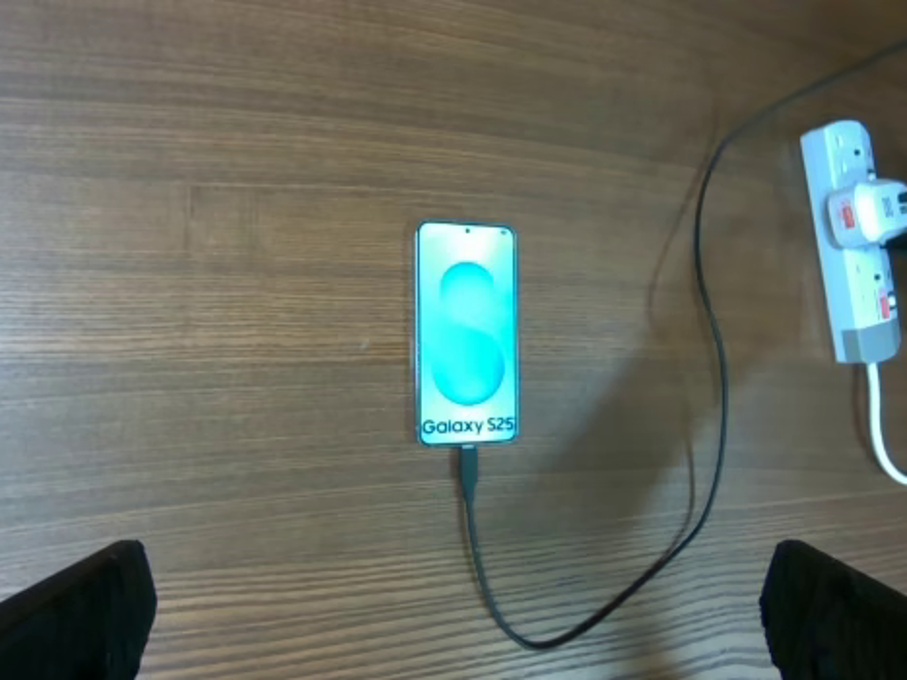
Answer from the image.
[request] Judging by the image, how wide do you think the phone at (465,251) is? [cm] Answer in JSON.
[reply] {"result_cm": 6.8}
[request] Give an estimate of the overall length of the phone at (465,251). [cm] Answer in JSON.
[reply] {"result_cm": 14.5}
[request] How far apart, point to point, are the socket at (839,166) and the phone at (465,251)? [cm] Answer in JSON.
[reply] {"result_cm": 34.4}
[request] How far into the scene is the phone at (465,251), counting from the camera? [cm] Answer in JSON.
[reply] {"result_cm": 41.9}
